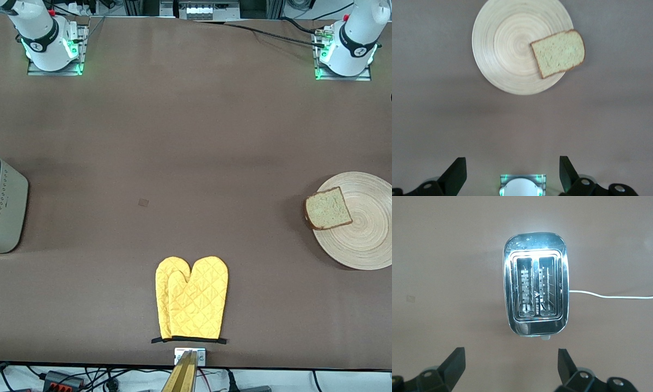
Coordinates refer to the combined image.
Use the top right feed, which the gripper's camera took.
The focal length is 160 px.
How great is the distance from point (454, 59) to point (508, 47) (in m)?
0.186

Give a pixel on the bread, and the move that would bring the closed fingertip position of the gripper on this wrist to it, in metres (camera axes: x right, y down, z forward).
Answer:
[559, 53], offset (0.113, -0.196, 0.291)

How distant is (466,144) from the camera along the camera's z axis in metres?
0.620

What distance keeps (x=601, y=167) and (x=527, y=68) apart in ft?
1.658

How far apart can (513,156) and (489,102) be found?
0.790ft

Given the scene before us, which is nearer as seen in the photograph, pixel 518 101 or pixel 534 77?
pixel 534 77

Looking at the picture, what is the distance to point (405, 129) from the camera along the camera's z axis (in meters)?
0.604

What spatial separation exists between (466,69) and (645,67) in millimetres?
585

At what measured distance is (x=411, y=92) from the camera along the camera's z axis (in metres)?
0.554

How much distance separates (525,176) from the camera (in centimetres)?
66.7

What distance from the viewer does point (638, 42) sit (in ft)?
1.590

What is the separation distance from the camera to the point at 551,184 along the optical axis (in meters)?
0.677

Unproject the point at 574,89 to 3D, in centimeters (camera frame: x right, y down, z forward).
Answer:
(17.5, -3.3, 54.1)

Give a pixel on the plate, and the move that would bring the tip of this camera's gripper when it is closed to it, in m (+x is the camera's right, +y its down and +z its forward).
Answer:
[506,49], offset (-0.045, -0.222, 0.333)

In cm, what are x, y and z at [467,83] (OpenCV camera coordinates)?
(-19.3, -5.5, 54.3)

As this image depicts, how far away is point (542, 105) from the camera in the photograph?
56.2 centimetres

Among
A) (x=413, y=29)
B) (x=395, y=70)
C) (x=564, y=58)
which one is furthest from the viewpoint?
(x=395, y=70)

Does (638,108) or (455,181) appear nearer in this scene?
(455,181)

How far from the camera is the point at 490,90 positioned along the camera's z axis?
550 millimetres
